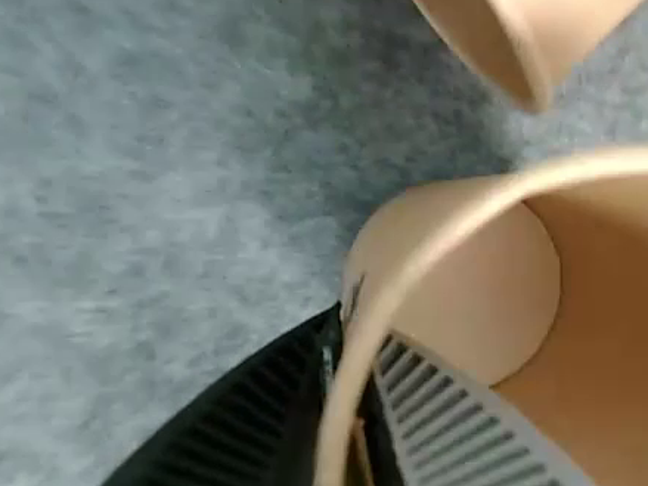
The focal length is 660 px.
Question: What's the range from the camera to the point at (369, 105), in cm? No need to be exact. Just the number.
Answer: 16

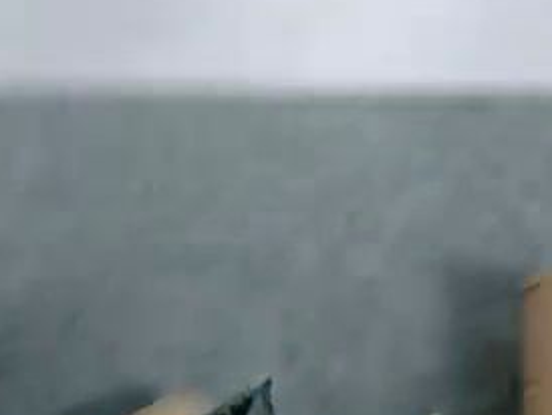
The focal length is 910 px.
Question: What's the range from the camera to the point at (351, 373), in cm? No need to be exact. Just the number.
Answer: 38

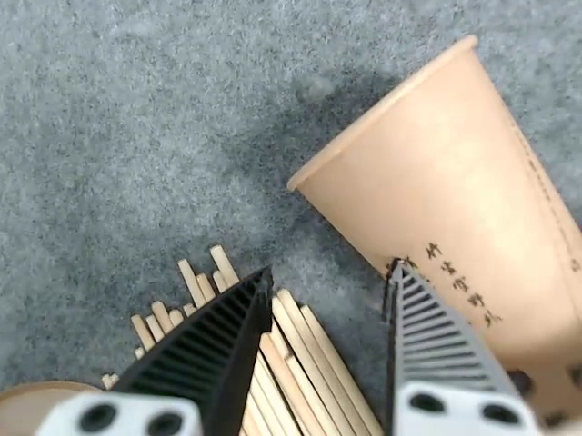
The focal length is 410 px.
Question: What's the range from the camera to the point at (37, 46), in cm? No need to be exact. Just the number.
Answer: 21

